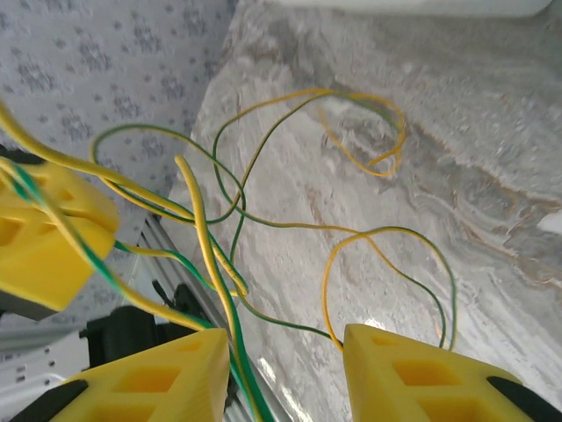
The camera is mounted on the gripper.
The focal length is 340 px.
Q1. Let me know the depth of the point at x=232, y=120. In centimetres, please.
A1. The point at x=232, y=120 appears at a camera distance of 50.6 centimeters.

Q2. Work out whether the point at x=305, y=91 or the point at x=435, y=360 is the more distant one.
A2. When the point at x=305, y=91 and the point at x=435, y=360 are compared by camera distance, the farther is the point at x=305, y=91.

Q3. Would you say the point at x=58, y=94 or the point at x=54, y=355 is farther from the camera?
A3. Between the point at x=54, y=355 and the point at x=58, y=94, the one that lies farther from the camera is the point at x=58, y=94.

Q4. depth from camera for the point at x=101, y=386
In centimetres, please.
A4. The point at x=101, y=386 is at a depth of 6.3 centimeters.

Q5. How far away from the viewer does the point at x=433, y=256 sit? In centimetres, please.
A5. The range from the camera to the point at x=433, y=256 is 27.3 centimeters.

